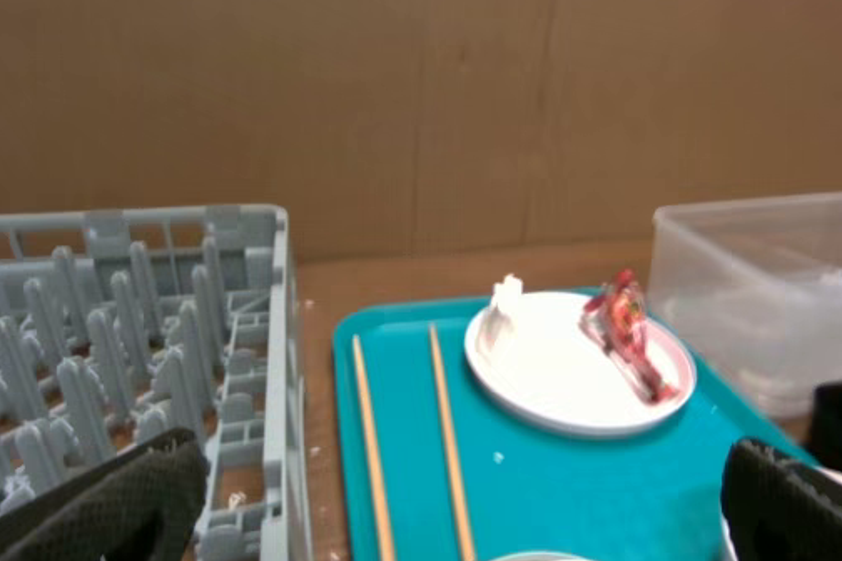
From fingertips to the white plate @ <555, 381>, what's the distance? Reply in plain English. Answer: 14.0 in, roughly.
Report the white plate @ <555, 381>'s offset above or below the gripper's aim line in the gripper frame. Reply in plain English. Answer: The gripper should go 8.0 in down.
